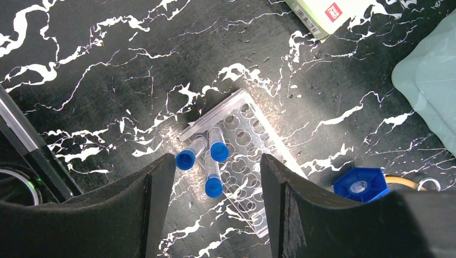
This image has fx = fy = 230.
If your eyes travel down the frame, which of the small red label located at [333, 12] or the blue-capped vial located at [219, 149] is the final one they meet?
The blue-capped vial.
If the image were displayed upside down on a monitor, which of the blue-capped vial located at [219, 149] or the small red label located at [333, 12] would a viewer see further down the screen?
The small red label.
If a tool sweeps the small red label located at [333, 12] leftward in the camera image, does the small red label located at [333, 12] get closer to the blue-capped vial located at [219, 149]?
Yes.
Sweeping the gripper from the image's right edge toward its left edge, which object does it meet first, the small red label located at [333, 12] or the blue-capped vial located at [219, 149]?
The small red label.
